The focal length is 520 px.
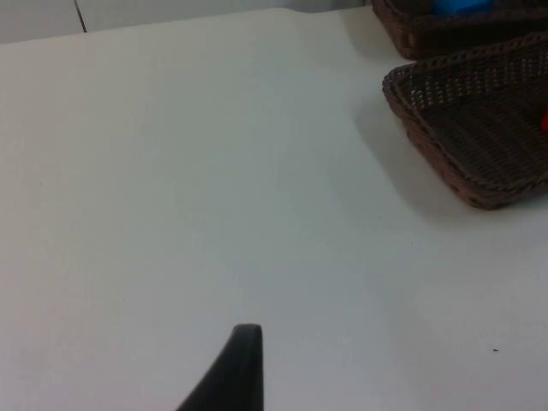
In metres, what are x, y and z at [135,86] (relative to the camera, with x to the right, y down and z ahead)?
(-0.171, -0.155, 0.636)

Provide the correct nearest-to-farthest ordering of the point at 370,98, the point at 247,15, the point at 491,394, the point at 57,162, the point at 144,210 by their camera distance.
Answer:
the point at 491,394 < the point at 144,210 < the point at 57,162 < the point at 370,98 < the point at 247,15

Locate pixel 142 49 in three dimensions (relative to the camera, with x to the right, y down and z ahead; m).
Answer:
(-0.175, -0.215, 0.686)

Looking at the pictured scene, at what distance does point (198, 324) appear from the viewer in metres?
0.432

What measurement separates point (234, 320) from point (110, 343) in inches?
3.90

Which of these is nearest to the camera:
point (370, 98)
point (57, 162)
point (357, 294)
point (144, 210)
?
point (357, 294)

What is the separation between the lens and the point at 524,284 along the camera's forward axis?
451 mm

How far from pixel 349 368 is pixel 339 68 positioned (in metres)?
0.390

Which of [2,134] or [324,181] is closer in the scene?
[324,181]

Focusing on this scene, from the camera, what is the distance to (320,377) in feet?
1.320

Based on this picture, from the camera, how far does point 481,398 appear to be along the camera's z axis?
0.390 meters

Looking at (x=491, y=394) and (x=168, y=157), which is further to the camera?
(x=168, y=157)

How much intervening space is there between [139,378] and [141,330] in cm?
4.1

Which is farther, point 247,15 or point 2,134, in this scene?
point 247,15

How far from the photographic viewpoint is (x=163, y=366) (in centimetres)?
40.9

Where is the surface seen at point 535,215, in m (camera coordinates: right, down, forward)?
(0.242, 0.000, 0.498)

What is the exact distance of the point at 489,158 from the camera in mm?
528

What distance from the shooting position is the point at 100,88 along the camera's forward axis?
63.5cm

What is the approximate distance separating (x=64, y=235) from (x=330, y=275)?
24.9 centimetres

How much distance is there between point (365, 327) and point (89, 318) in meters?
0.227

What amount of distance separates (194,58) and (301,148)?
21.3cm

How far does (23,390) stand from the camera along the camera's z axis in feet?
1.306

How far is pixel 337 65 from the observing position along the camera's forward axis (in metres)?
0.658
